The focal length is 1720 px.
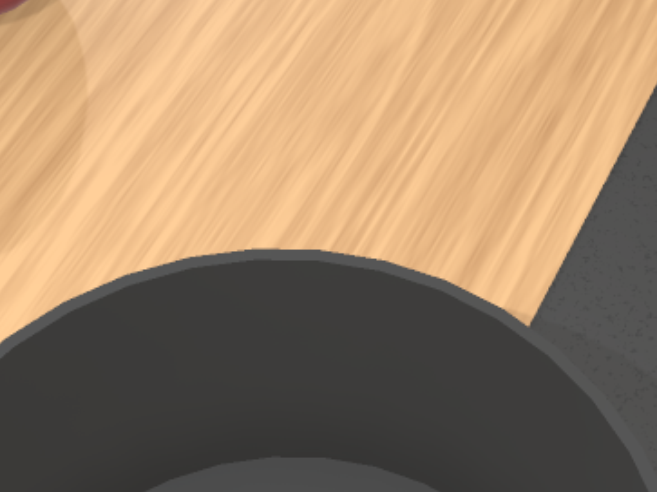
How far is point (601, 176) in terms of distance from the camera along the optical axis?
1.710 feet

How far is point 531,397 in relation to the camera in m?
0.394

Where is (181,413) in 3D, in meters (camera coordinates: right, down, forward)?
(-0.037, 0.042, 0.438)

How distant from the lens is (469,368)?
40.4 centimetres

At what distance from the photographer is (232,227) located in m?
0.513

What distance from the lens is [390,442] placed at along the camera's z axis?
45.0cm

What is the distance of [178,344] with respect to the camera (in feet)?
1.357

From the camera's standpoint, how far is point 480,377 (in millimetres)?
404

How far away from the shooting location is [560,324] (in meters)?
0.493

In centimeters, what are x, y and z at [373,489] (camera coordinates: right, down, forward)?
(1.2, 6.4, 46.0)

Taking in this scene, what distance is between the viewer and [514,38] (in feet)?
1.813

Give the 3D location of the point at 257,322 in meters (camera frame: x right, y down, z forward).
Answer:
(-0.017, 0.018, 0.413)
